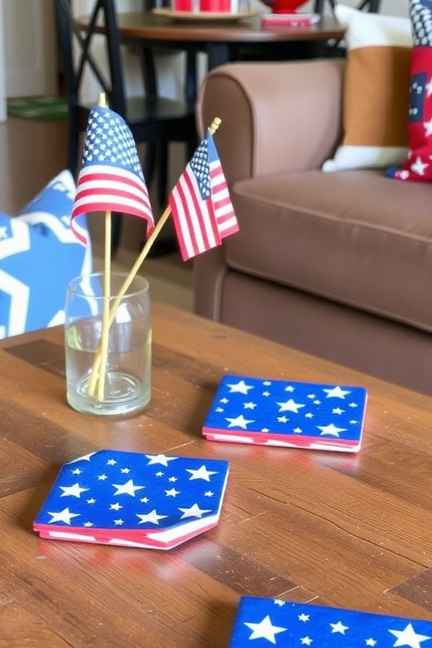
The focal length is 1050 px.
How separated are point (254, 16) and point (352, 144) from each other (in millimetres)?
1356

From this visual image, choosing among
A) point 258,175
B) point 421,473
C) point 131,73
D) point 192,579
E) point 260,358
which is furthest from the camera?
point 131,73

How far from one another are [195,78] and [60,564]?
4.22 m

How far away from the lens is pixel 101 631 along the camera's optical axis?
845 mm

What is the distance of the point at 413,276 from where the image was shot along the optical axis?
197cm

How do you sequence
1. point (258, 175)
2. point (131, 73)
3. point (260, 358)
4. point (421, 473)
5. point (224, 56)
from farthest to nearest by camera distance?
point (131, 73) > point (224, 56) > point (258, 175) > point (260, 358) > point (421, 473)

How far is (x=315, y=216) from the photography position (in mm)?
2121

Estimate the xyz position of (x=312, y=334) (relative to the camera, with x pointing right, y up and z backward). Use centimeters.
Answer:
(20, -2, -220)

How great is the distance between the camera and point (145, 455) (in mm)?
1138

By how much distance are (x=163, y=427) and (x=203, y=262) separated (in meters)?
1.20

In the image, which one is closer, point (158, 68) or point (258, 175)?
point (258, 175)

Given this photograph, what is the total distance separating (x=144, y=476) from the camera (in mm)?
1085

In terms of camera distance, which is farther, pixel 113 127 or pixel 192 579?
pixel 113 127

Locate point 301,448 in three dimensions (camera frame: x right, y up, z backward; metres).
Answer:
(0.09, -0.14, -1.18)

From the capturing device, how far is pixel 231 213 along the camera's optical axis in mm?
1370

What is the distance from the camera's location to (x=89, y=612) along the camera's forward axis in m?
0.87

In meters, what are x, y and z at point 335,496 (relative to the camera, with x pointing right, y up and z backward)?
(0.12, -0.18, -1.08)

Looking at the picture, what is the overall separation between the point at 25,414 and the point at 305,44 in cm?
258

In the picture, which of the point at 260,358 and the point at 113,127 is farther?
the point at 260,358

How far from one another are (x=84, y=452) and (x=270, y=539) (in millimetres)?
269

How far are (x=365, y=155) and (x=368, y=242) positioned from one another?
0.44 meters

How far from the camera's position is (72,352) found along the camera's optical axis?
1.28m

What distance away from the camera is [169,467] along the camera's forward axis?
3.63 ft
